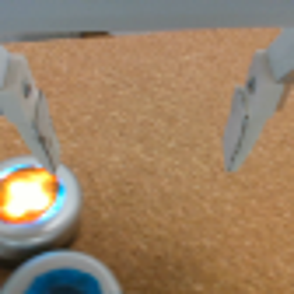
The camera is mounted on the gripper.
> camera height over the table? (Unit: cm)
24.4 cm
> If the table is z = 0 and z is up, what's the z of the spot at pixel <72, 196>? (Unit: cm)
3.7 cm
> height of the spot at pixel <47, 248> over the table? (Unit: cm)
2.3 cm
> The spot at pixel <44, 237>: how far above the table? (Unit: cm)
3.4 cm
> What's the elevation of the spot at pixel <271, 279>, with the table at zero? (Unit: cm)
0.0 cm
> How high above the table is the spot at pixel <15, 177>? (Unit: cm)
4.2 cm
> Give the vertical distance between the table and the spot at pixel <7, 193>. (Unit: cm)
4.2 cm
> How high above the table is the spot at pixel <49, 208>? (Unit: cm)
4.1 cm
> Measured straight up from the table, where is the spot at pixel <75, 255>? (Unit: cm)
3.7 cm
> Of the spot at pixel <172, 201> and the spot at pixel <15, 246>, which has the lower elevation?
The spot at pixel <172, 201>
